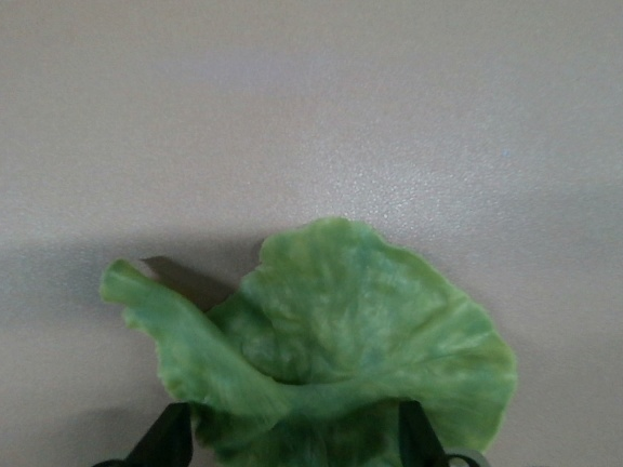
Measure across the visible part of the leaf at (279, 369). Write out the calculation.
Real size ≈ 10.1 cm
Endpoints: (192, 428), (432, 268)
Size in pixels = √((432 - 192)² + (428 - 268)²) = 288 px
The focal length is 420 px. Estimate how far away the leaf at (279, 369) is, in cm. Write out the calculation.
Distance = focal length × real size / size in pixels = 420 × 10.1 / 288 = 14.7 cm
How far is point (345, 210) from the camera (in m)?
0.151
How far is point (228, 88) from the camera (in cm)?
14.8
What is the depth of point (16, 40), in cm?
14.6
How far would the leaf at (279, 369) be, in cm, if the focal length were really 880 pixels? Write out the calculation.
Distance = focal length × real size / size in pixels = 880 × 10.1 / 288 = 30.9 cm
